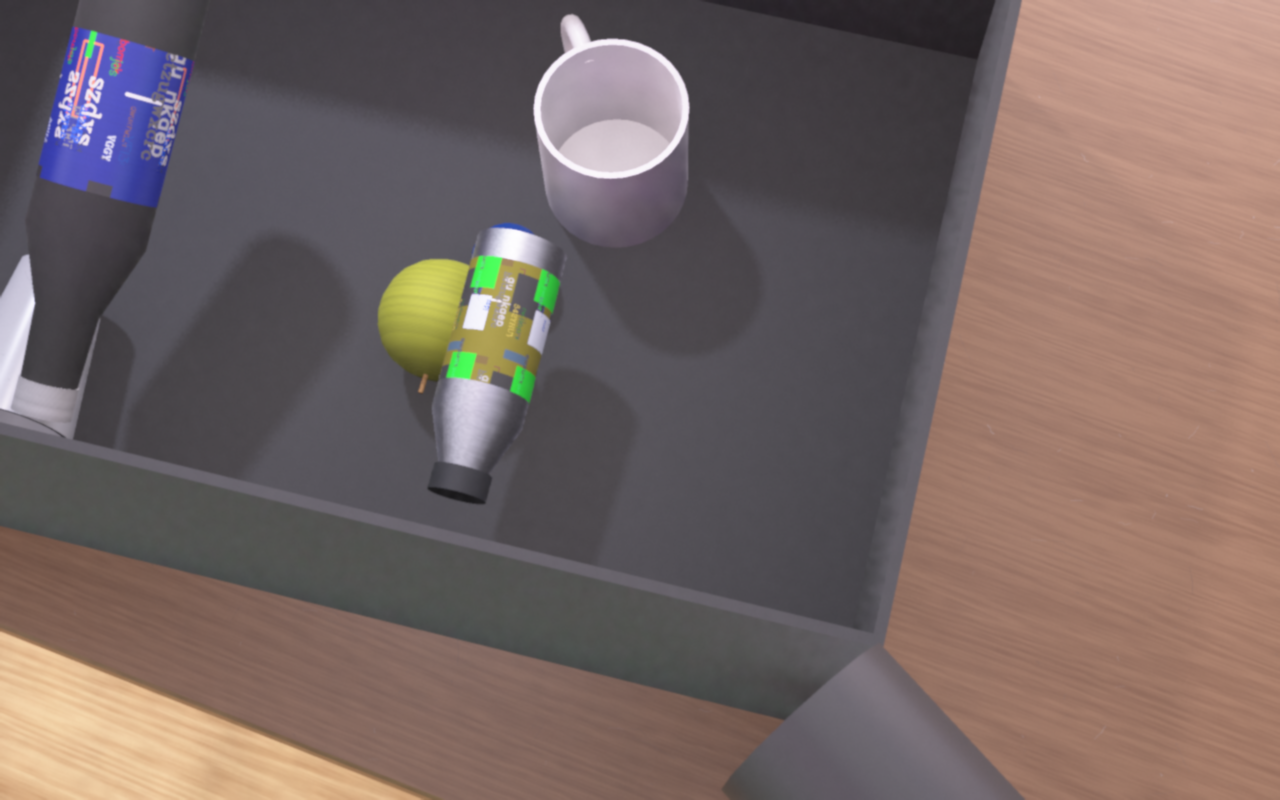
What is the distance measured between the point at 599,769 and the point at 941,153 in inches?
15.44

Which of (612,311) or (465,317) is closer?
(465,317)

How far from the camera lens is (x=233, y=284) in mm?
1064

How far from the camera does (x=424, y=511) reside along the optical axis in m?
1.020

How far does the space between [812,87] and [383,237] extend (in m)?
0.258

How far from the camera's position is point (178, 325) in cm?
105.7

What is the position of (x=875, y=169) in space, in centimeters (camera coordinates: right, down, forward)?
(13.2, -12.9, 108.0)

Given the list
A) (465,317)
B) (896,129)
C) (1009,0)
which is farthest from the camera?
(896,129)

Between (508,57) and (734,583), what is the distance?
0.334m

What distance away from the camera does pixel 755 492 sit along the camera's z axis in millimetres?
1020

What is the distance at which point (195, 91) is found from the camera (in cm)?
110.3

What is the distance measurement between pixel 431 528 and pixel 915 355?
1.056 ft

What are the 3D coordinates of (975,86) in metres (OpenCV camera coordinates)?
(0.182, -0.170, 1.042)

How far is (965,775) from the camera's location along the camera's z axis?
58.1 centimetres

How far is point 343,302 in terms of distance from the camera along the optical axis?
3.476 ft

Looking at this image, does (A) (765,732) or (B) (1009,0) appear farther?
(A) (765,732)

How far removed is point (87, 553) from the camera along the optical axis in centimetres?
101.9
